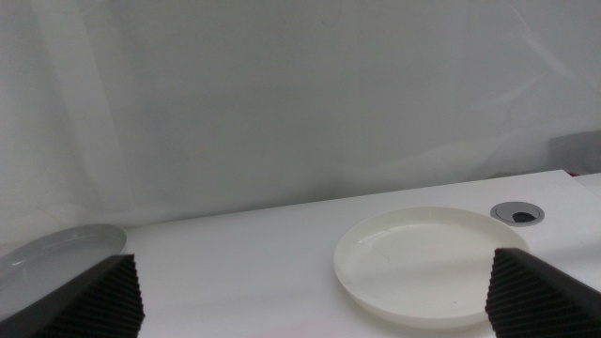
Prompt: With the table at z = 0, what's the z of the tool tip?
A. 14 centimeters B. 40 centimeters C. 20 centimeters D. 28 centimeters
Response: C. 20 centimeters

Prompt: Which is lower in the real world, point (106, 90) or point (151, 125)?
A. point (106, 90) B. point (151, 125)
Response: B. point (151, 125)

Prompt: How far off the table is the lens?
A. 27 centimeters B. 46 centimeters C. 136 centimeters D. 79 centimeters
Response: A. 27 centimeters

